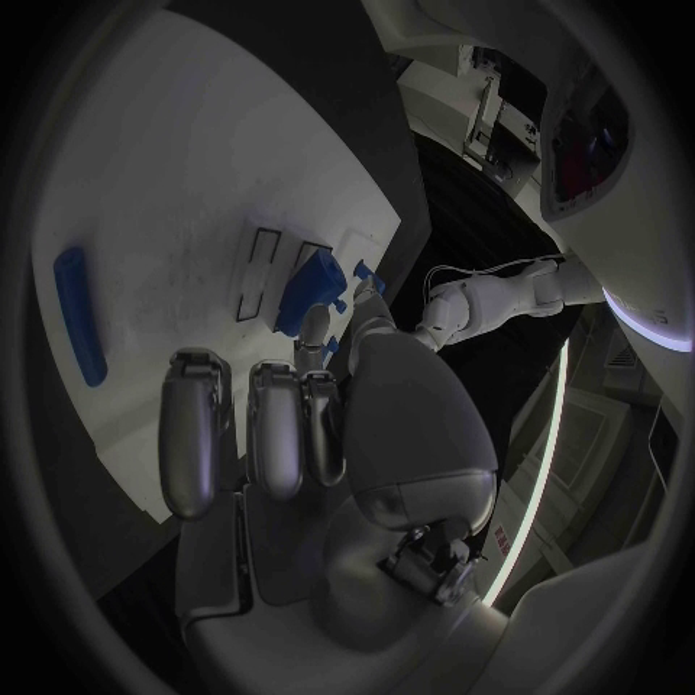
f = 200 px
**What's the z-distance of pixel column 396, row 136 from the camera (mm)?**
Roughly 163 mm.

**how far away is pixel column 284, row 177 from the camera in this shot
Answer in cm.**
Looks like 10.2 cm.

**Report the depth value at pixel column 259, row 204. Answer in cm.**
About 10.0 cm from the camera.

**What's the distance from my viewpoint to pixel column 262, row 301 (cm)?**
13.9 cm.

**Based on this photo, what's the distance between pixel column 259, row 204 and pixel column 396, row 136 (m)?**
About 0.172 m.

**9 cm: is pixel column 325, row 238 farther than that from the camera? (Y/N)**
Y

